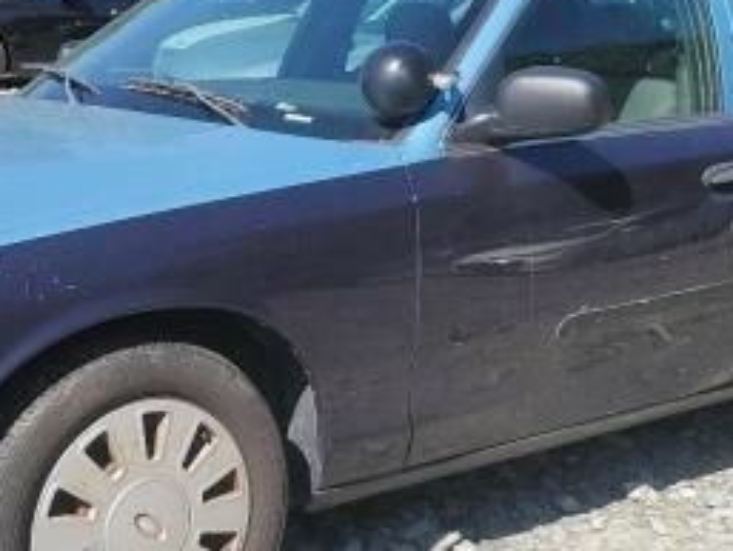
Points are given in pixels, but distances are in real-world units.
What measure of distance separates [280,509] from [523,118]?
1015mm

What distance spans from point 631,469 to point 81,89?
77.6 inches

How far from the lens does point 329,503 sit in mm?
3690

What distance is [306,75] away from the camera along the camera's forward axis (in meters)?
4.00

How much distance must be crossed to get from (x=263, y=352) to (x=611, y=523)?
1.39 meters

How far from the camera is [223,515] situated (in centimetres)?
340

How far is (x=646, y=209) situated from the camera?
410 centimetres

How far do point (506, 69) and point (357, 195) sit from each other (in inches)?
22.5

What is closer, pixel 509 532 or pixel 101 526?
pixel 101 526

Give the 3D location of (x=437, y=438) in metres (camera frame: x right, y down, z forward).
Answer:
(0.16, 0.38, 3.80)

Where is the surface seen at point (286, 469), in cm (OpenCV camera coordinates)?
(-17, 42, 354)

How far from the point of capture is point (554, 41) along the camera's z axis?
404 centimetres

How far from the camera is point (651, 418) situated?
4350 mm

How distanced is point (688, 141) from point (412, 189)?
3.14 ft

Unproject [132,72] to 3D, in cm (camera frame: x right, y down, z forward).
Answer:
(-62, -53, 427)

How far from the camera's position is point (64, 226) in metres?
3.15

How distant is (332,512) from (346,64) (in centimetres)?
122

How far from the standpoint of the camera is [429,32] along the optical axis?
394 centimetres

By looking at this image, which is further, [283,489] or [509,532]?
[509,532]

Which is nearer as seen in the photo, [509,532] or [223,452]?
[223,452]

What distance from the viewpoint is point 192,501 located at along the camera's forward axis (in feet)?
11.0
